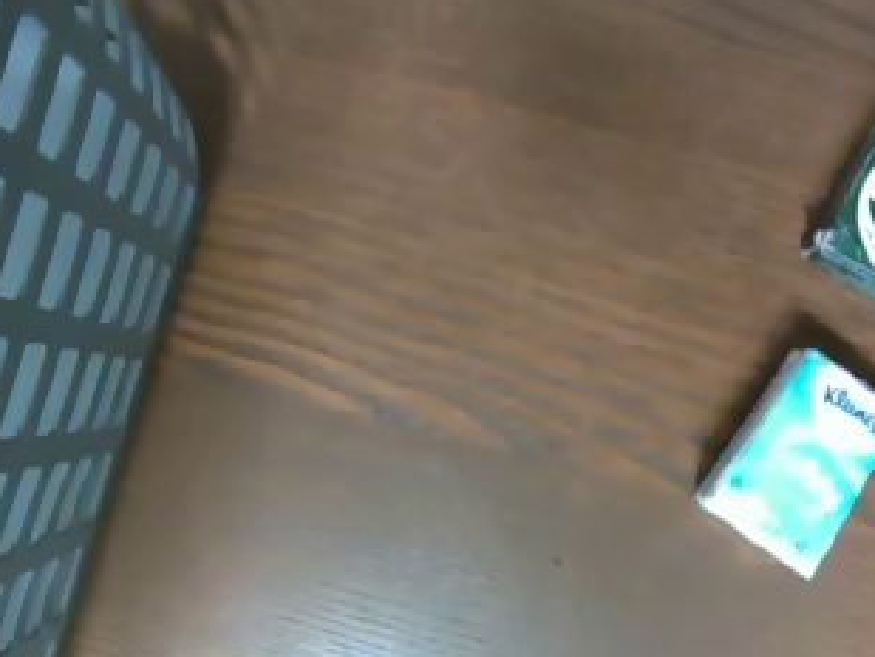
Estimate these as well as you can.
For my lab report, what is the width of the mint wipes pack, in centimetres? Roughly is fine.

5 centimeters

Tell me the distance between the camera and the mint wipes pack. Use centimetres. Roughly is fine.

35 centimeters

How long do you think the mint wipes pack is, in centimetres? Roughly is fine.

7 centimeters

